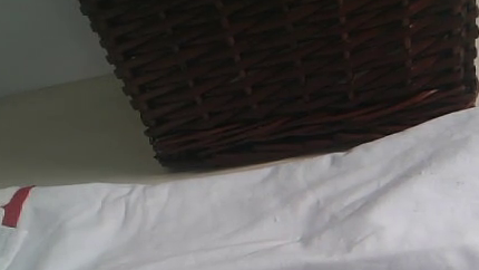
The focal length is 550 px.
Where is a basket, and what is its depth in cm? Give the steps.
Pixel: (292, 58)
Edge pixels: (115, 69), (475, 69)
Span in pixels = 475 − 115 = 360 px
Actual span ≈ 27.8 cm
Distance from the camera = focal length × actual span ÷ span in pixels = 550 × 27.8 ÷ 360 = 42.5 cm
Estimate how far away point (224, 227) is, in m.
0.406
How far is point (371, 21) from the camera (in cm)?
39.0
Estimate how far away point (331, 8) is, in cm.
38.3
